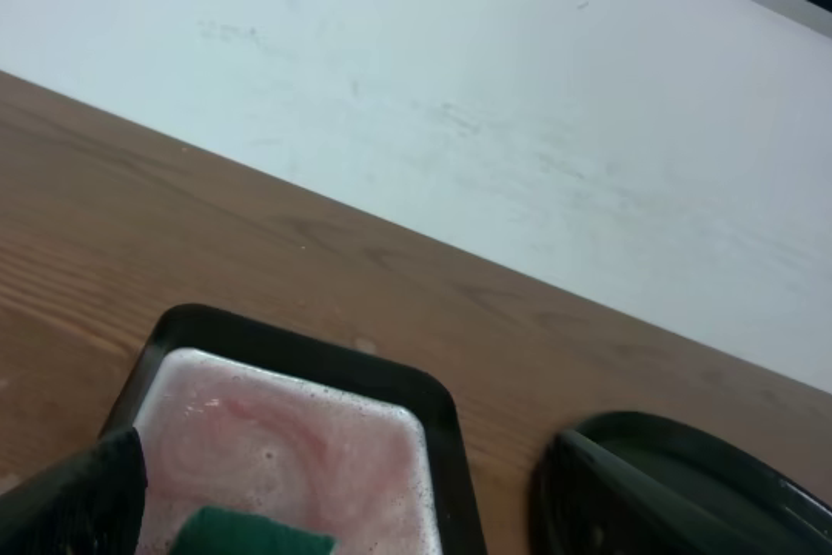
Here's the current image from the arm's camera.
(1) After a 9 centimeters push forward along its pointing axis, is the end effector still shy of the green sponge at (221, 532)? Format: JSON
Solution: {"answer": false}
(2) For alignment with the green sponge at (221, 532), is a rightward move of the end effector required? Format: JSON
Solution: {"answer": false}
